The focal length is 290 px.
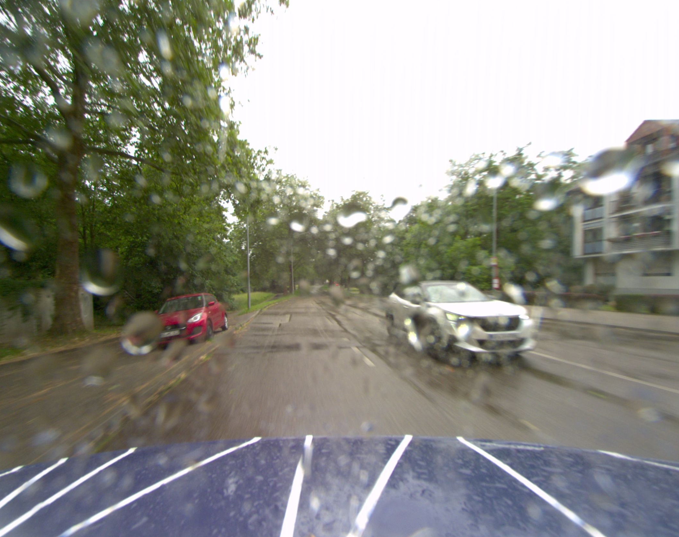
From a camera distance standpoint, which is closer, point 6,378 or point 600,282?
point 6,378

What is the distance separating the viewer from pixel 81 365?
6561 millimetres

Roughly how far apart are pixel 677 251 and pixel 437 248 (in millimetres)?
15553

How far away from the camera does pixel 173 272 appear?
17.2 m

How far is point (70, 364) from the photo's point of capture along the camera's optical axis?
6648mm

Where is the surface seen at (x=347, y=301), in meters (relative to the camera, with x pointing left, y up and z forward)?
(-0.55, -3.06, 26.83)

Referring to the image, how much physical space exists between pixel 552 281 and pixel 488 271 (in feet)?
40.2

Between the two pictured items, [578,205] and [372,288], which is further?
[372,288]

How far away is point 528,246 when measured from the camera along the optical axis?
1409 inches

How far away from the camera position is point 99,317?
50.8 ft

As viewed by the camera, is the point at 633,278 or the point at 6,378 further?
the point at 633,278

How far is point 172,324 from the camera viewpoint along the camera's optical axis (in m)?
7.12

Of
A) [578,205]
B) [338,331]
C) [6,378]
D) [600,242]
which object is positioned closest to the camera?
[6,378]

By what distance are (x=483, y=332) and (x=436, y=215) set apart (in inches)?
1140

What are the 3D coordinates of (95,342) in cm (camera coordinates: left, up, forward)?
(878, -263, 955)

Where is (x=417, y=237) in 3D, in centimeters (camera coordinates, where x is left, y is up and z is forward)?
(-825, 327, 3314)

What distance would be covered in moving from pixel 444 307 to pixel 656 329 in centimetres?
856

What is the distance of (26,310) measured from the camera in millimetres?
9001

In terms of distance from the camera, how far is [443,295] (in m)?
7.78

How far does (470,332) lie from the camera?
18.1 ft

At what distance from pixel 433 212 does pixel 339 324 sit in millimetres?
25676

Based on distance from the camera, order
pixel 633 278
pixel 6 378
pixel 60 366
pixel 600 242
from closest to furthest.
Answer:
pixel 6 378 < pixel 60 366 < pixel 633 278 < pixel 600 242

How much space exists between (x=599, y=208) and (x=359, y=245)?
29.9m
